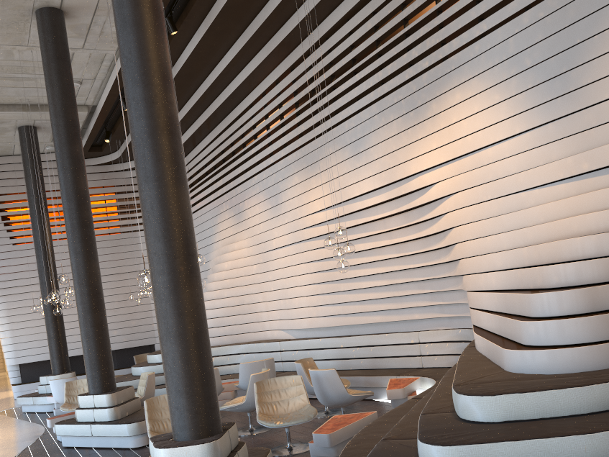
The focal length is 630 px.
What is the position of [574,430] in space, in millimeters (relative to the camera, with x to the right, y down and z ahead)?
(1450, 1079, 3321)

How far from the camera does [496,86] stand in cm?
637

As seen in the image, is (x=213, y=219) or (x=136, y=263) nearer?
(x=213, y=219)

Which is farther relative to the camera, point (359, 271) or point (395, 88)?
point (359, 271)

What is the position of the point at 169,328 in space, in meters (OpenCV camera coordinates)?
(-1.00, 0.74, 4.61)

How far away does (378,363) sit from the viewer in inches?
370

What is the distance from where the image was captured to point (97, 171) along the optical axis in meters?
16.9

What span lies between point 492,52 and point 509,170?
45.8 inches

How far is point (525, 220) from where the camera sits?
5.97 m

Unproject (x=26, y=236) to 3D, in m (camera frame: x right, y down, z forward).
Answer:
(-7.64, 0.23, 17.48)

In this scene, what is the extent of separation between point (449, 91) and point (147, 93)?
3519 mm

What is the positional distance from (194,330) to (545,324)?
97.3 inches

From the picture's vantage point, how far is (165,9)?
940 cm

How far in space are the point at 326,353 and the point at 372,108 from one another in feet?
13.2

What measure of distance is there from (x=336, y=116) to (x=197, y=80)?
12.5 ft

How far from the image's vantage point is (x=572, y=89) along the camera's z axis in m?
5.59

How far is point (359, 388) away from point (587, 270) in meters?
5.19

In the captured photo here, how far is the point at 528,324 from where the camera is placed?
4368mm

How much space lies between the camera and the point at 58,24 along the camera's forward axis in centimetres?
898

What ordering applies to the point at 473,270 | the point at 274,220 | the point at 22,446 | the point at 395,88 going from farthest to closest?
the point at 274,220
the point at 22,446
the point at 395,88
the point at 473,270

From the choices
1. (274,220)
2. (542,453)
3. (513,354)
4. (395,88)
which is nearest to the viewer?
(542,453)

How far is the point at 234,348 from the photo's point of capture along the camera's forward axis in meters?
11.6

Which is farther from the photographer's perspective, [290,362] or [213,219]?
[213,219]
